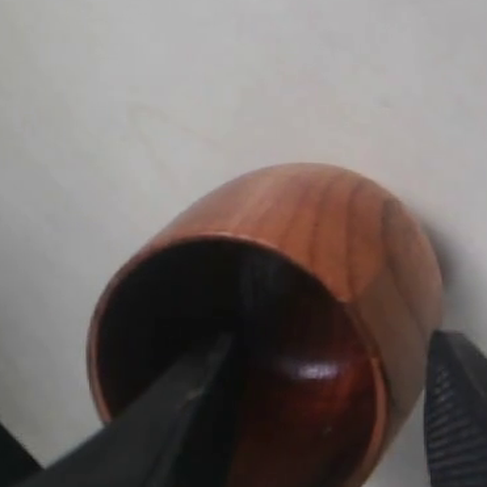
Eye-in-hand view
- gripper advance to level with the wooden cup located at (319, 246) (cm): 1.2
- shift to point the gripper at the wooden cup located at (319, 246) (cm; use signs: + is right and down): (-0.3, -2.1)
